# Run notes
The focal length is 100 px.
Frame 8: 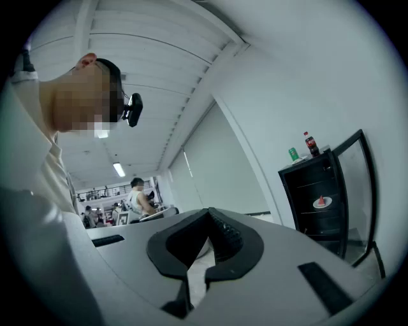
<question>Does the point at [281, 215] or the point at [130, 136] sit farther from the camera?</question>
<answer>The point at [130, 136].</answer>
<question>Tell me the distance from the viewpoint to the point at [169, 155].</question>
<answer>Approx. 3.01m.</answer>
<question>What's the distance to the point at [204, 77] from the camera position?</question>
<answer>Approx. 1.38m.</answer>
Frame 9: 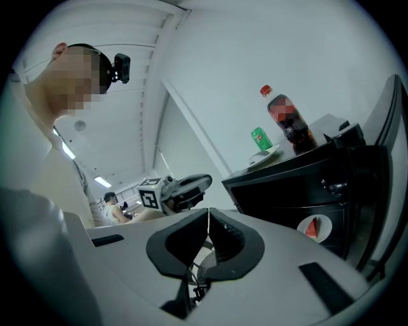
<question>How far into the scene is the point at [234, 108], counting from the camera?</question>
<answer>Approx. 0.58m.</answer>
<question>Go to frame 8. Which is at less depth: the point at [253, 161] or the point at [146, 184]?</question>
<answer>The point at [253, 161].</answer>
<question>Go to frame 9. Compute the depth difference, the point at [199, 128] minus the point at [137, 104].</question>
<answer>Approx. -0.58m.</answer>
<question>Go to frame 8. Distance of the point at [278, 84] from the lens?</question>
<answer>Approx. 0.72m.</answer>
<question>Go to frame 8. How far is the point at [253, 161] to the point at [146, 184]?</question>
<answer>Approx. 5.11m.</answer>
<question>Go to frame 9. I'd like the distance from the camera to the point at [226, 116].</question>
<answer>Approx. 0.64m.</answer>
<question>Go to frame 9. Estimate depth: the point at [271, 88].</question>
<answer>Approx. 0.18m.</answer>
